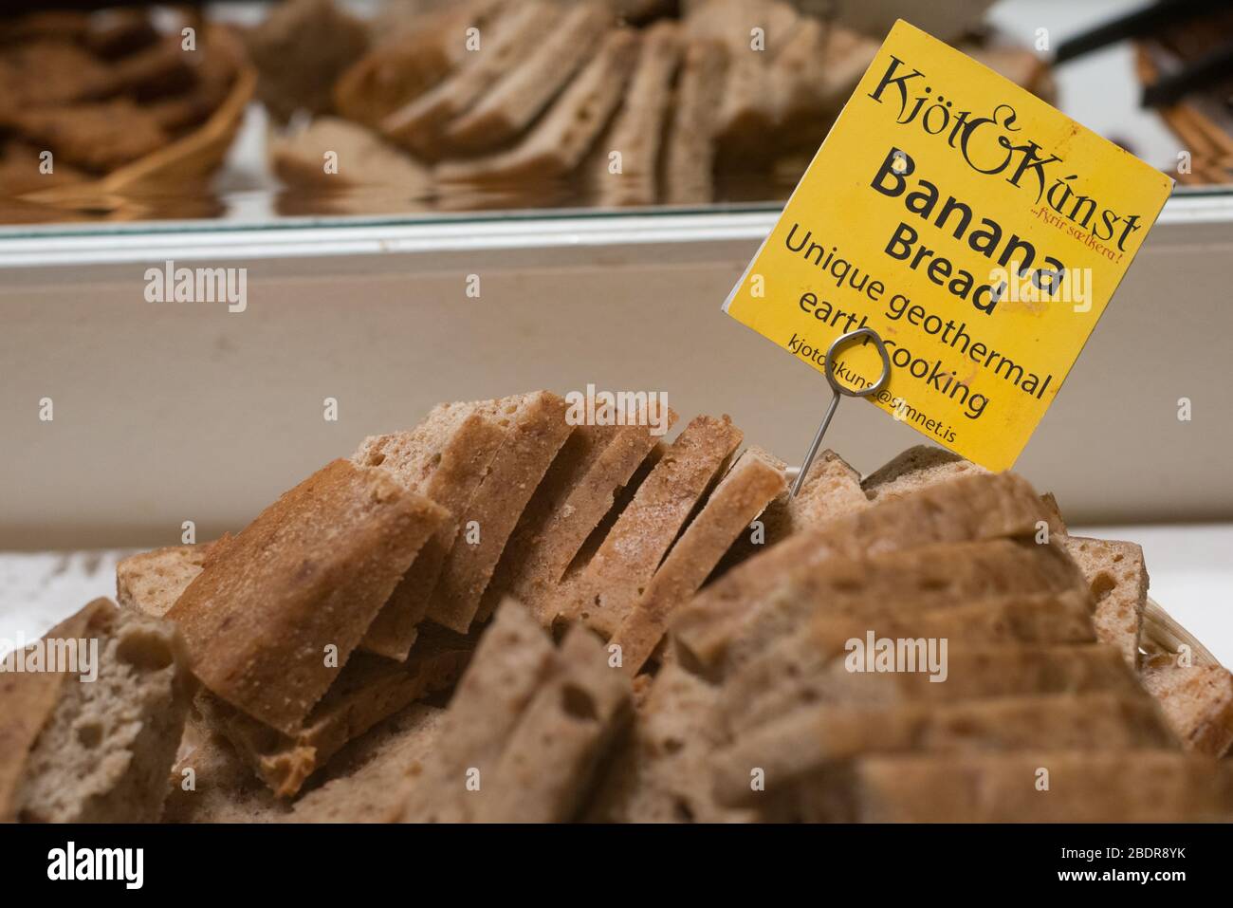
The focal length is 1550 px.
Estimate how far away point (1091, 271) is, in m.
0.402
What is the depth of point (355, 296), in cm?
50.5
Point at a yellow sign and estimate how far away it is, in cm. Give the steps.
Location: (953, 247)
Edge pixels: (887, 410), (1020, 87)
Span in pixels = √((1020 - 887)² + (410 - 87)²) = 349 px
Actual span ≈ 9.1 cm
Distance = focal length × actual span / span in pixels = 1550 × 9.1 / 349 = 40.4 cm
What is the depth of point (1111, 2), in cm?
77.8
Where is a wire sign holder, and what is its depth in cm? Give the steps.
Location: (842, 391)
Edge pixels: (792, 496), (874, 329)
Span in pixels = √((874 - 792)² + (496 - 329)²) = 186 px
Actual span ≈ 4.9 cm
Distance = focal length × actual span / span in pixels = 1550 × 4.9 / 186 = 40.8 cm
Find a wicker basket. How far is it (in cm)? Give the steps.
Location: (175, 155)
Edge pixels: (57, 206), (254, 78)
Span in pixels = √((254 - 57)² + (206 - 78)²) = 235 px
Actual span ≈ 10.1 cm
Distance = focal length × actual span / span in pixels = 1550 × 10.1 / 235 = 66.6 cm
